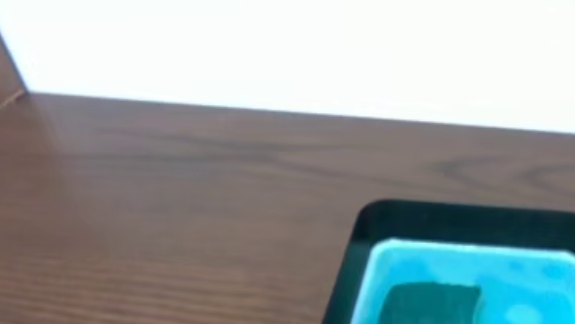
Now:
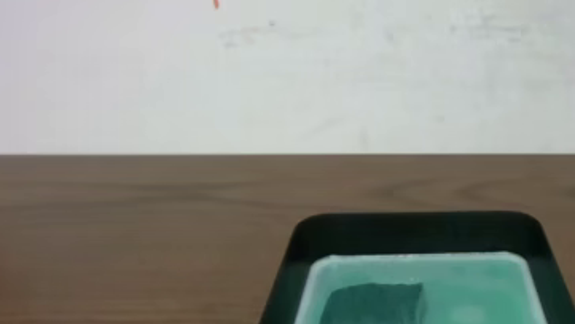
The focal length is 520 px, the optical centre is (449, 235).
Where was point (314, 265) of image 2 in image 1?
[375, 248]
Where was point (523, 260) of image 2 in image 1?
out of view
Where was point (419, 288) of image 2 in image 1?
[478, 290]
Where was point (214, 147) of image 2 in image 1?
[280, 103]
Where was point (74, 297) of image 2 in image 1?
[151, 258]
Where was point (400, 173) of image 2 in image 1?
[463, 147]
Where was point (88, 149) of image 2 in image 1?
[161, 96]
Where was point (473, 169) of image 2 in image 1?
[538, 149]
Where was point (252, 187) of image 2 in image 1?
[316, 151]
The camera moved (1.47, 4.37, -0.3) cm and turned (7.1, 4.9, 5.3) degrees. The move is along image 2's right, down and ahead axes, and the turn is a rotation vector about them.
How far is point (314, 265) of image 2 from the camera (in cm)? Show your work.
Same point in image 1: (375, 248)
Lens distortion: small
Corrected for the turn = (375, 248) rotated by (-7.1, -4.9, -5.3) degrees = (332, 323)
Parallax in y = 323 - 265 = 58 px
Pixels from centre = 323 - 235 = 88 px
Depth = (focal length * move down - pixels from centre * move ahead) / parallax = (520 * 4.37 - 88 * (-0.3)) / 58 = (2272.4 - (-26.4)) / 58 = 2298.8 / 58 = 39.6 cm
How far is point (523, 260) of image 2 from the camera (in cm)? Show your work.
Same point in image 1: out of view, so can't triangulate
Estimated depth ≈ 41.3 cm
